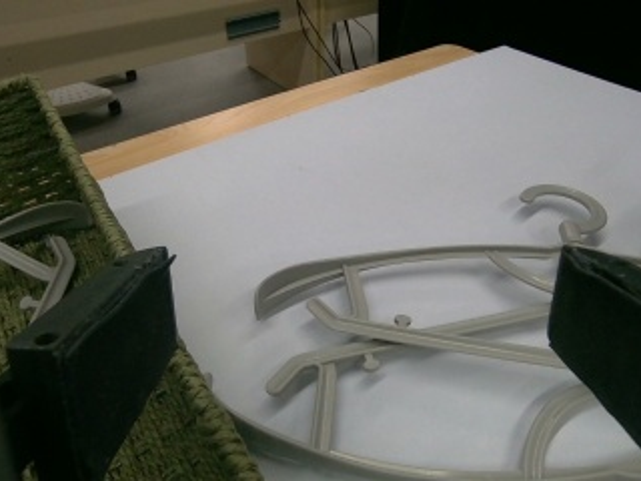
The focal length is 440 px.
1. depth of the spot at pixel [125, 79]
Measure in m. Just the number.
1.997
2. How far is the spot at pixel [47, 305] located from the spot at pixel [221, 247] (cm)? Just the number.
12.1
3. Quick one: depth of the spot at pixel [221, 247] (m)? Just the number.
0.335
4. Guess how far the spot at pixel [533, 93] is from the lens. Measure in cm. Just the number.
53.8
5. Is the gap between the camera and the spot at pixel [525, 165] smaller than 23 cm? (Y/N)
N
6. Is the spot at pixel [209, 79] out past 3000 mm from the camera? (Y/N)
N
